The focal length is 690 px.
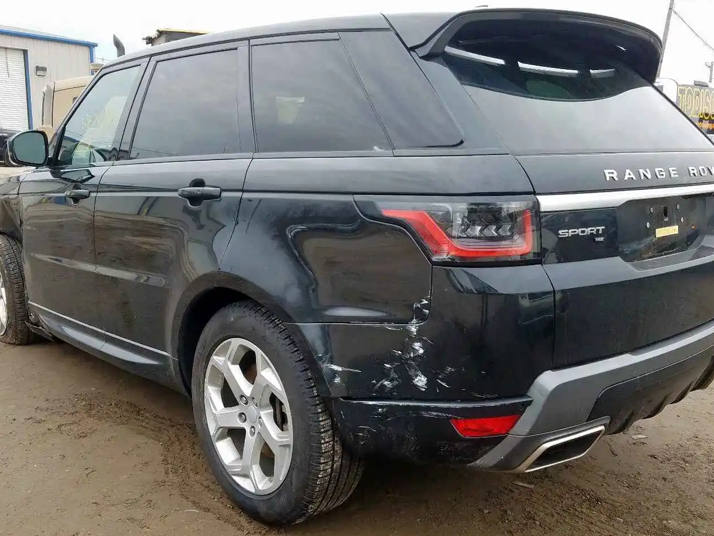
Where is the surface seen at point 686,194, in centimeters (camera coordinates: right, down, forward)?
(115, -26, 244)

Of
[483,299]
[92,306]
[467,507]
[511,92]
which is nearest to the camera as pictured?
[483,299]

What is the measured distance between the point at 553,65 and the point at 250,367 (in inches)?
62.0

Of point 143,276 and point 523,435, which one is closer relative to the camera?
point 523,435

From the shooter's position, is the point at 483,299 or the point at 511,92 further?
the point at 511,92

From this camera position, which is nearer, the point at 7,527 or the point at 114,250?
the point at 7,527

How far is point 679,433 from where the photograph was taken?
3.56 m

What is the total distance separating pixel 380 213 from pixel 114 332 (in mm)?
1841

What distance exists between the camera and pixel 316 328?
7.36 feet

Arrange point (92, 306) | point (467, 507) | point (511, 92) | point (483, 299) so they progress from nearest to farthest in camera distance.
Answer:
point (483, 299) → point (511, 92) → point (467, 507) → point (92, 306)

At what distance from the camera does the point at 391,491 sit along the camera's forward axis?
9.52 ft

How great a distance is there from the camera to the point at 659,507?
2.83m

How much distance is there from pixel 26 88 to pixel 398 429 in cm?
3287

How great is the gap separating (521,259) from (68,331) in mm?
2765

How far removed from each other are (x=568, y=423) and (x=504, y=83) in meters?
1.11

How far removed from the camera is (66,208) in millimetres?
3639

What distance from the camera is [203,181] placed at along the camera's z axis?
107 inches

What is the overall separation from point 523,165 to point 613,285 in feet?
1.55

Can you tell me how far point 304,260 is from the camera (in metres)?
2.28

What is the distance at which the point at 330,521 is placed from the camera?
267 centimetres

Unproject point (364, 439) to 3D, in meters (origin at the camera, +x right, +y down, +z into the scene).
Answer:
(0.02, 0.55, 2.22)

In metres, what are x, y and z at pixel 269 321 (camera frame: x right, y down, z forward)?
(-0.31, 0.19, 2.43)

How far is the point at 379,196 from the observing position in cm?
214
